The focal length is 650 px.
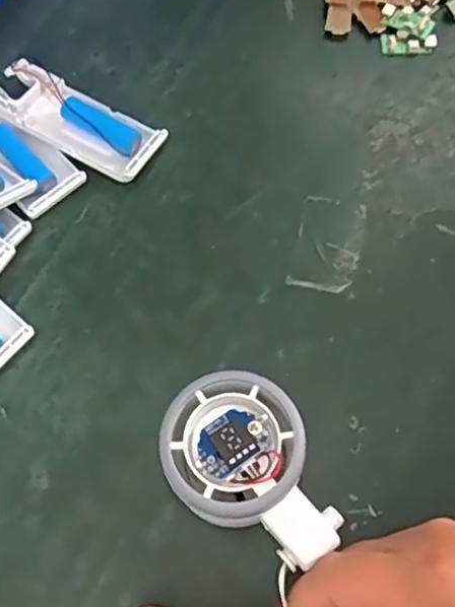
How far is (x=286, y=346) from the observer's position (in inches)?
13.06

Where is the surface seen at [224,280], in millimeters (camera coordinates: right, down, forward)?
(-1, -12, 346)

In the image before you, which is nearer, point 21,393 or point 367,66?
point 21,393

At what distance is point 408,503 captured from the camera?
0.298 m

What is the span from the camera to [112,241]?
1.169 ft

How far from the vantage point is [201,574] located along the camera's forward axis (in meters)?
0.289

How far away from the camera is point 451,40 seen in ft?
1.314

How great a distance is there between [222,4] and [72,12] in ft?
0.320

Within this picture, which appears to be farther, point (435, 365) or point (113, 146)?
point (113, 146)

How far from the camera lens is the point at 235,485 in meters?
0.258

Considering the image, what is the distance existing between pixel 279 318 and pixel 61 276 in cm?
12.0

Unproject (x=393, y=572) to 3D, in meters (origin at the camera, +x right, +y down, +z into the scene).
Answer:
(0.060, 0.098, 0.239)

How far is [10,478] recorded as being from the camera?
308mm

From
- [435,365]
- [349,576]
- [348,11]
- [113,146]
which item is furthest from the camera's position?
[348,11]

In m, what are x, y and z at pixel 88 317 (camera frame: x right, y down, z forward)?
(-0.073, 0.007, 0.339)

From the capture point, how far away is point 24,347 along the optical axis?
332 mm

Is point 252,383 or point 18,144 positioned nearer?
point 252,383

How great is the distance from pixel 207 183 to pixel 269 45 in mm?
107

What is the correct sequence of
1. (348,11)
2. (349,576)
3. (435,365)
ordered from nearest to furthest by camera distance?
(349,576), (435,365), (348,11)

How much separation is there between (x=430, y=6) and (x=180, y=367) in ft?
0.895

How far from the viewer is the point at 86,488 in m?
0.305

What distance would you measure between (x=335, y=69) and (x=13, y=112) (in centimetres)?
19.3

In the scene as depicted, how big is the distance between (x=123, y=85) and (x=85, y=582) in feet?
0.919
